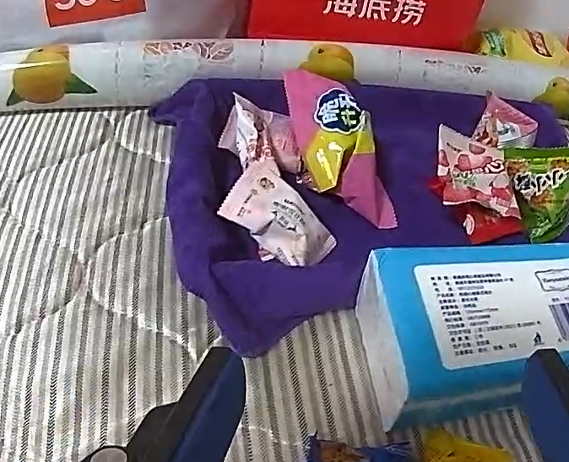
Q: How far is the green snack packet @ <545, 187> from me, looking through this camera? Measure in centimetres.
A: roughly 36 centimetres
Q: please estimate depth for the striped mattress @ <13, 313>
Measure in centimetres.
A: roughly 30 centimetres
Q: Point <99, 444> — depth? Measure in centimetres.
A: roughly 25 centimetres
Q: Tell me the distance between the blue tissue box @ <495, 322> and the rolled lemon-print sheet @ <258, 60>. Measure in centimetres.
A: roughly 28 centimetres
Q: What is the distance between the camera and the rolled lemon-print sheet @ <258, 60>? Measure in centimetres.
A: roughly 42 centimetres
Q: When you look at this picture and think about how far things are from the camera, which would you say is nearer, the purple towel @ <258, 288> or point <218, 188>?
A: the purple towel @ <258, 288>
